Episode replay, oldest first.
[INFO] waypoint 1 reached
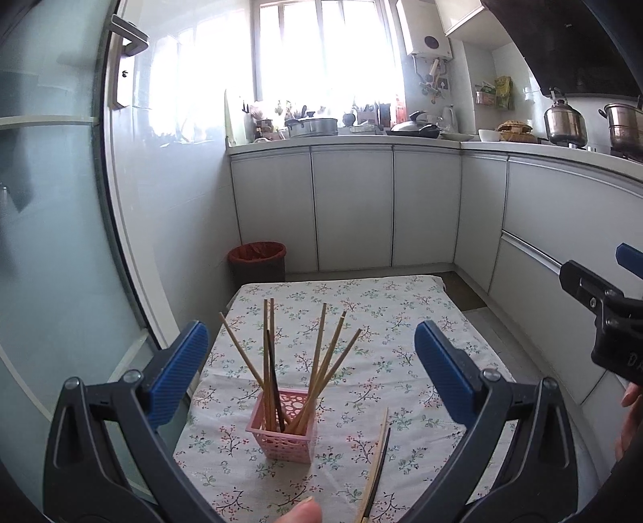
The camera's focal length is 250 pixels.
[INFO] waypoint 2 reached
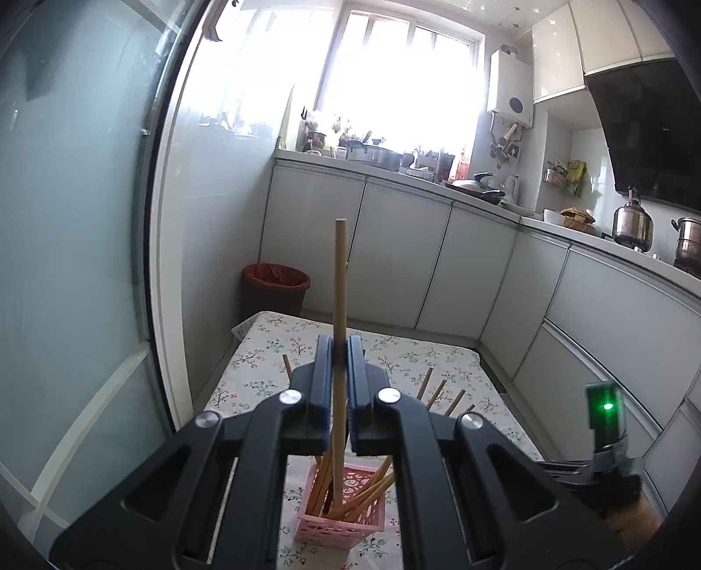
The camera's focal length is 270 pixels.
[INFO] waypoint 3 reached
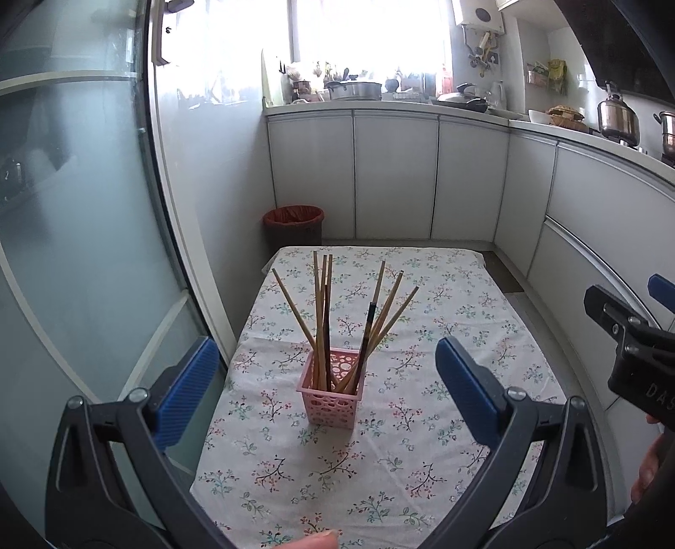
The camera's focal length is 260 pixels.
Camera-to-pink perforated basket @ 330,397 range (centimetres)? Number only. 27.7
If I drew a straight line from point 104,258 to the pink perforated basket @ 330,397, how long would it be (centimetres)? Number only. 31.8
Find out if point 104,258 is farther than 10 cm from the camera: yes
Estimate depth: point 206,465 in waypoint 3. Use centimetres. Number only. 25.3
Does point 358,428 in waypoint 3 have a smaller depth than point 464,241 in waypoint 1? yes
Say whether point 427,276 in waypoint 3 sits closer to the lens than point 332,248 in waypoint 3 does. yes
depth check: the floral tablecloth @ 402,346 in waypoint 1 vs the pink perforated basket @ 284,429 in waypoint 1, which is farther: floral tablecloth
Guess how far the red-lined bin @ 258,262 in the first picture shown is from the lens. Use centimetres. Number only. 98.0
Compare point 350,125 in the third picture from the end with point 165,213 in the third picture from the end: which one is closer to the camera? point 165,213 in the third picture from the end
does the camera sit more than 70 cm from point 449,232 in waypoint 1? yes
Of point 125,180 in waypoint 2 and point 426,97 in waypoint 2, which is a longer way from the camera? point 426,97 in waypoint 2
